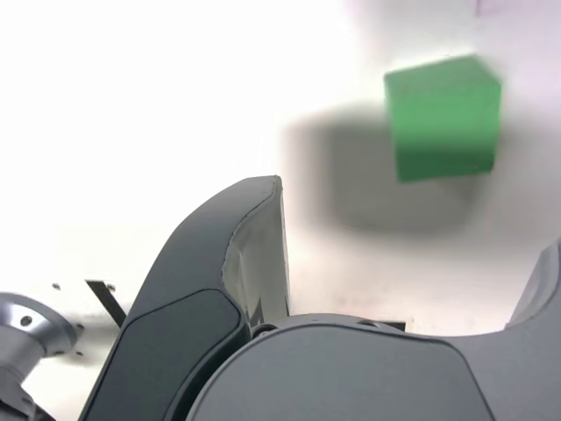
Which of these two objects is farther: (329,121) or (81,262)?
(81,262)

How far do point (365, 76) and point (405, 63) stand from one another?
0.019m

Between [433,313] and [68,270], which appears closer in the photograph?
[433,313]

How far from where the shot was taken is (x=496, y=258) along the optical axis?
225 millimetres

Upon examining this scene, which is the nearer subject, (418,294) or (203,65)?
(203,65)

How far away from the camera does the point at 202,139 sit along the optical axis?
20.9cm

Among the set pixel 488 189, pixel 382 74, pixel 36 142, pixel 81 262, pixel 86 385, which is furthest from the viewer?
pixel 86 385

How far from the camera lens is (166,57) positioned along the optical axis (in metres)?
0.182

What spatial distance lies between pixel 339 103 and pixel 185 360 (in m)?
0.154

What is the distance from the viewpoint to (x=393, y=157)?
0.195m

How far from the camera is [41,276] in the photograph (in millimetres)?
332

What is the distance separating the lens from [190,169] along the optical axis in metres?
0.224

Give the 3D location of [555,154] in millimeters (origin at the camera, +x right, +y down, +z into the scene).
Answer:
(146, -30, 178)

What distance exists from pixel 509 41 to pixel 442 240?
12.0cm

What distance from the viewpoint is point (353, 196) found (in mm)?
215

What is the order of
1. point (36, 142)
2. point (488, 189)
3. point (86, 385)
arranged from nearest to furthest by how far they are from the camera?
point (488, 189) → point (36, 142) → point (86, 385)

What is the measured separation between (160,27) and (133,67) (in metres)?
0.029

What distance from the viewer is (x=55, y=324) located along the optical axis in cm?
36.7

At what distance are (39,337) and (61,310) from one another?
0.121 ft

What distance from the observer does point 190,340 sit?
65 mm

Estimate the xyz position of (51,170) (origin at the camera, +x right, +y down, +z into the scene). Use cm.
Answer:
(-16.4, -2.9, 24.5)

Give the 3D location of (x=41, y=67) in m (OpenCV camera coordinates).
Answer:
(-0.138, -0.084, 0.198)
